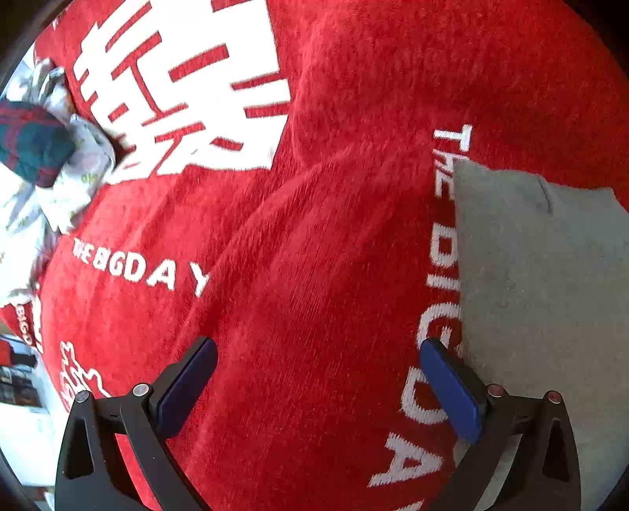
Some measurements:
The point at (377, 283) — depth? 0.124 m.
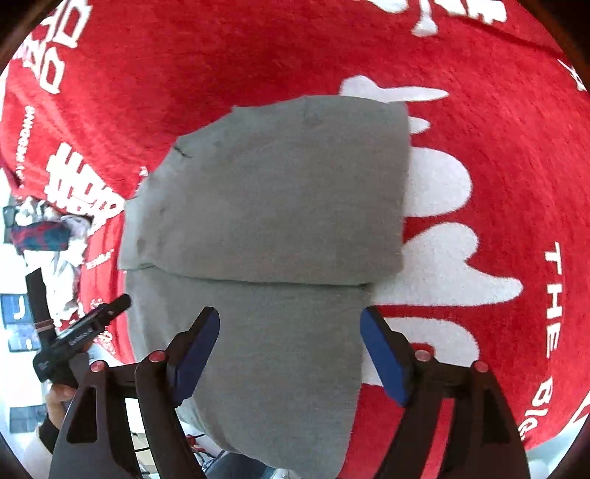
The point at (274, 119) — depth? 0.211 m.
